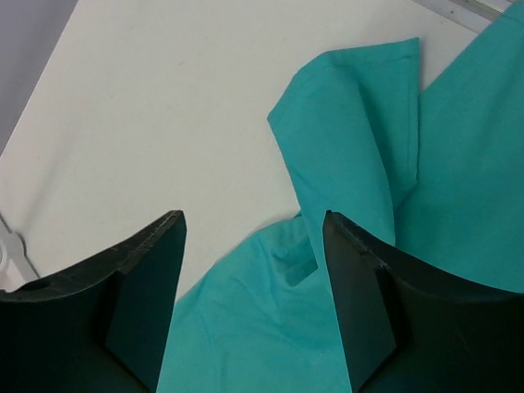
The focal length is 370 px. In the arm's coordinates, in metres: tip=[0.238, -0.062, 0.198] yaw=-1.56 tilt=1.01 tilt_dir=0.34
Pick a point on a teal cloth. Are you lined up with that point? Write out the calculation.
Teal cloth: pixel (254, 328)
Spot straight below the gripper: (351, 207)
Offset right in the picture ≈ -0.109 m
Offset up in the picture ≈ -0.123 m
Picture right, in the arm's axes = (cos(yaw), sin(yaw)) = (cos(-1.56), sin(-1.56)) = (0.011, -1.000)
Picture up, in the arm's axes = (-sin(yaw), cos(yaw)) = (1.000, 0.011)
Move = offset right · picture right + offset up · picture up = -0.109 · (0.011, -1.000) + (-0.123) · (1.000, 0.011) = (-0.124, 0.108) m
Goal = tip + move = (0.238, -0.062) + (-0.124, 0.108) = (0.114, 0.046) m
Length of the move = √((-0.124)² + 0.108²) = 0.164 m
Lined up (within 0.02 m)? 0.164 ≥ 0.02, so no
